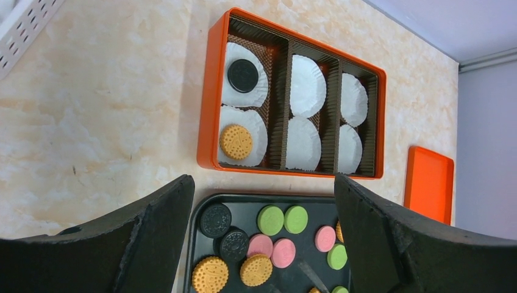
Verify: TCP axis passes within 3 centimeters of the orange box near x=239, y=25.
No

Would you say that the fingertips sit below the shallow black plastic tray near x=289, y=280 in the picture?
No.

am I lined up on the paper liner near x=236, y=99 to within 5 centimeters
No

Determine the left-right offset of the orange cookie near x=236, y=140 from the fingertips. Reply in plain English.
Best guess: 3.7 centimeters to the left.

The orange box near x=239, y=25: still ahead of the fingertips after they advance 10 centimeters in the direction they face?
Yes

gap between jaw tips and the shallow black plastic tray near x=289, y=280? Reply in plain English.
About 33.9 centimeters straight-line.

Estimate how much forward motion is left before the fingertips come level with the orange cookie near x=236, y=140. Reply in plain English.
15.9 centimeters along the approach axis.

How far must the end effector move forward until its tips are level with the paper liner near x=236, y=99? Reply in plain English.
About 20.8 centimeters along the axis.

